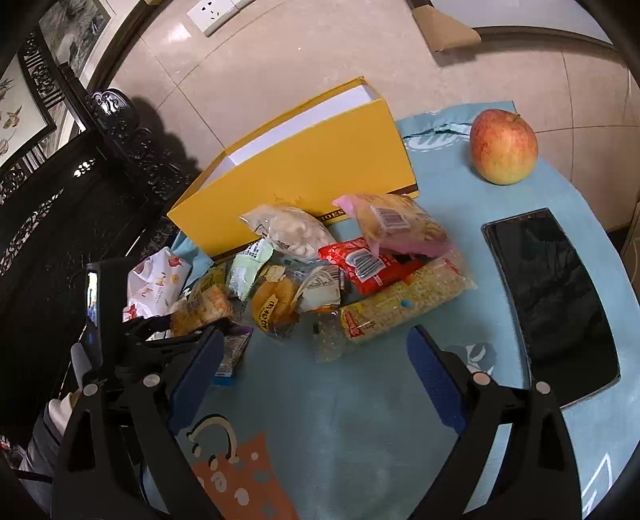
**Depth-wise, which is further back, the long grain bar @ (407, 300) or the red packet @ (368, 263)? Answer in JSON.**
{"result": "red packet"}

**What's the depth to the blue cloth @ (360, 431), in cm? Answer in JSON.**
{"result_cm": 13.2}

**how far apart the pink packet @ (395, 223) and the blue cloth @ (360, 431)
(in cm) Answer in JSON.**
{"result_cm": 14.9}

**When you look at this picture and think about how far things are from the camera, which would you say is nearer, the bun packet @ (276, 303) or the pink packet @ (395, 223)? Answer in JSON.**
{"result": "pink packet"}

